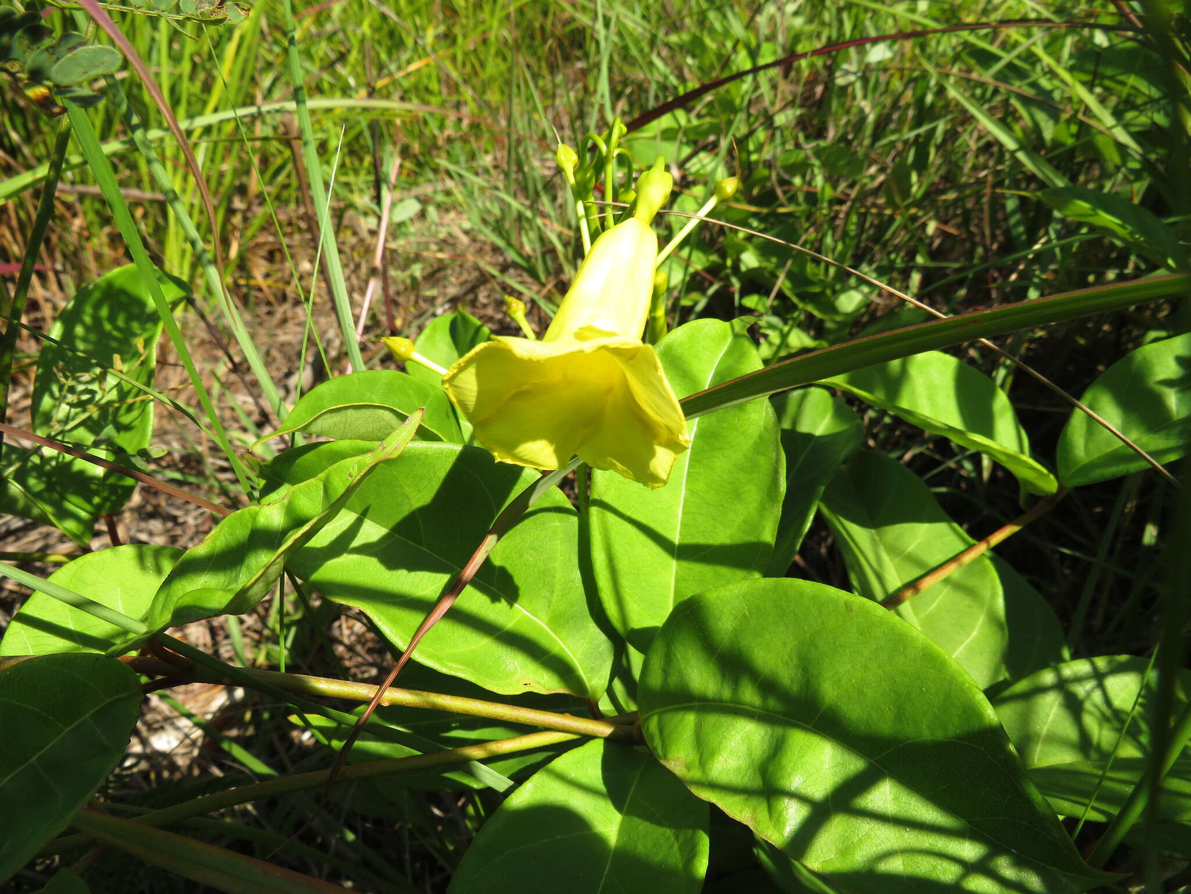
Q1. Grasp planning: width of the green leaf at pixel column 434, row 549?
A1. 0.051 metres

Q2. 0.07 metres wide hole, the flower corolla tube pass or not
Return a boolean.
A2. true

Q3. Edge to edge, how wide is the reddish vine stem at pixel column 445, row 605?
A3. 0.003 metres

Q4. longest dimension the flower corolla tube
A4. 0.071 metres

